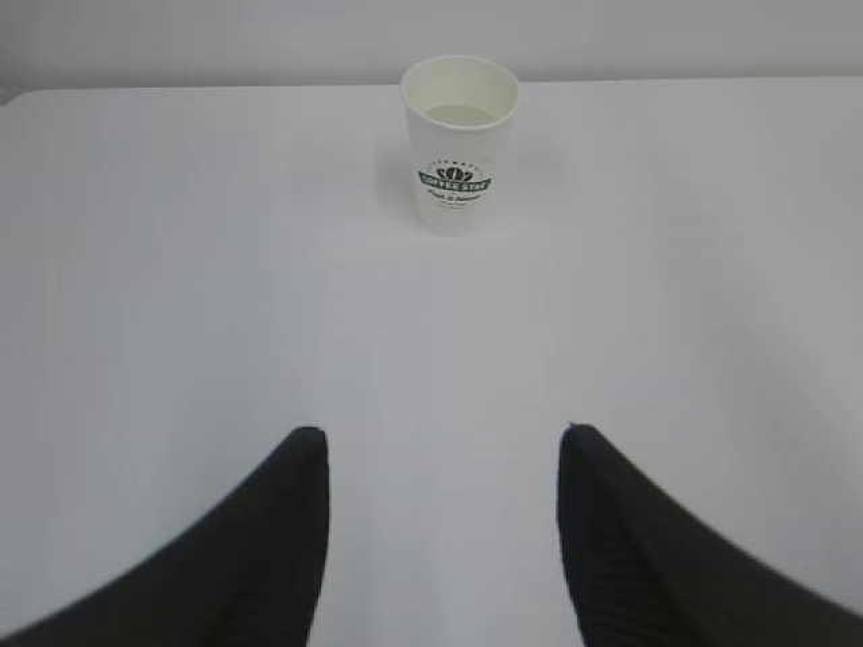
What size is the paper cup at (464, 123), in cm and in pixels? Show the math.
Real size ≈ 12.8 cm
Edge pixels: (455, 56), (479, 225)
Apparent size = √((479 - 455)² + (225 - 56)²) = 171 px
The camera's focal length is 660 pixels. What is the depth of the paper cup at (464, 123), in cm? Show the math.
Distance = focal length · real size / apparent size = 660 · 12.8 / 171 = 49.4 cm
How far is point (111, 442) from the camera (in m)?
0.409
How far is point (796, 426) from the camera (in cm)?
42.9
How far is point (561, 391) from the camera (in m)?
0.442
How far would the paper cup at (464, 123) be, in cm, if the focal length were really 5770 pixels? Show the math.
Distance = focal length · real size / apparent size = 5770 · 12.8 / 171 = 431.9 cm
